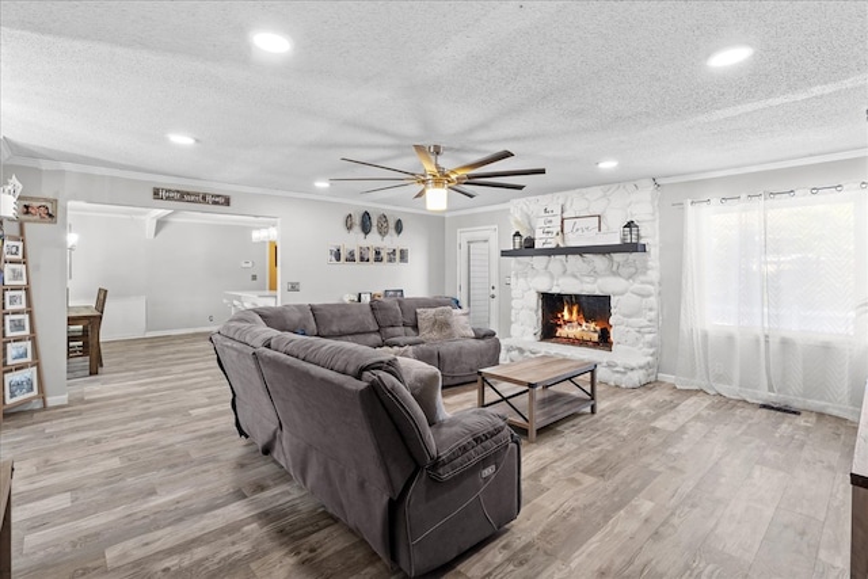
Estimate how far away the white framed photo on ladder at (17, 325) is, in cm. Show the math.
Edge pixels: (3, 325), (30, 325)
True span ≈ 24.0 cm
Apparent span = 30 − 3 = 27 px
Focal length ≈ 440 px
Distance from the camera = focal length × true span / apparent span = 440 × 24.0 / 27 = 391.1 cm
